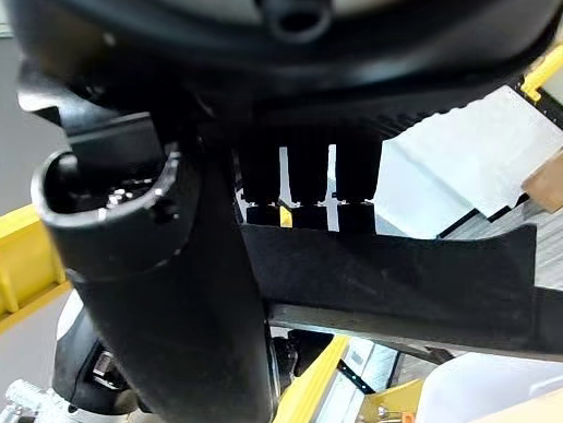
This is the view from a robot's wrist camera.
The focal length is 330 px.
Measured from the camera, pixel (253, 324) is 76 mm away.
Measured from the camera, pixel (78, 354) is 181 mm away.
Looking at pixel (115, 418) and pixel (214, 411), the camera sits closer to pixel (214, 411).
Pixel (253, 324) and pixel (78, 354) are 161 mm apart.
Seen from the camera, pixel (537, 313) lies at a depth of 90 mm.
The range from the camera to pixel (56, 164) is 60 mm.
